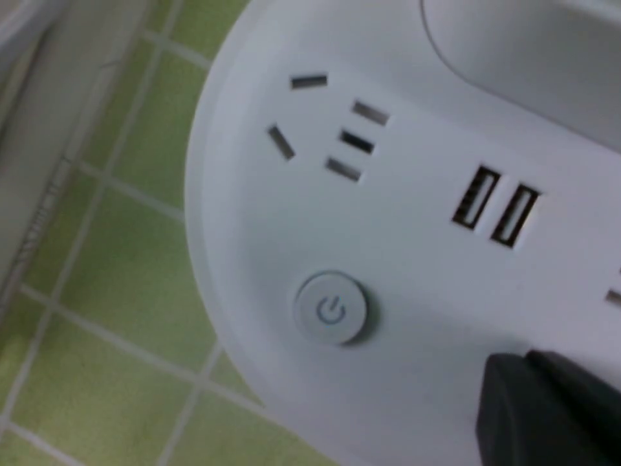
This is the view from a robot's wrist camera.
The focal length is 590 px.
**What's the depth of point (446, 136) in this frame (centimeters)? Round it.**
13 cm

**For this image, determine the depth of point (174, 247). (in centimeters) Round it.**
16 cm

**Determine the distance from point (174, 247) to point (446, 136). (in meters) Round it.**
0.08 m

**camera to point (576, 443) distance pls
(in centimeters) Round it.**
9 cm

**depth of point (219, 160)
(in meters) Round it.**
0.13 m

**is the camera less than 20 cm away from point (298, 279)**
yes

